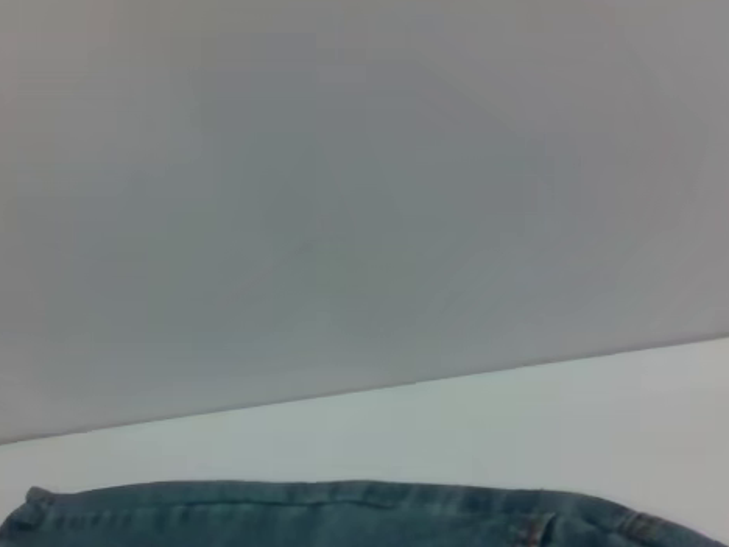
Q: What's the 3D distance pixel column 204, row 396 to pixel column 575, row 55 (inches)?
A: 12.4 inches
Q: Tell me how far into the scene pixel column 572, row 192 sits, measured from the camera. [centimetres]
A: 37.3 centimetres
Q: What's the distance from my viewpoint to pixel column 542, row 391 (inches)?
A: 16.7 inches
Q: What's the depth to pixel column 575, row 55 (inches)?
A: 13.3 inches
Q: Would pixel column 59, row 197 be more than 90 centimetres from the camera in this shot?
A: no
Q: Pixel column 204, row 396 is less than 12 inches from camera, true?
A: no
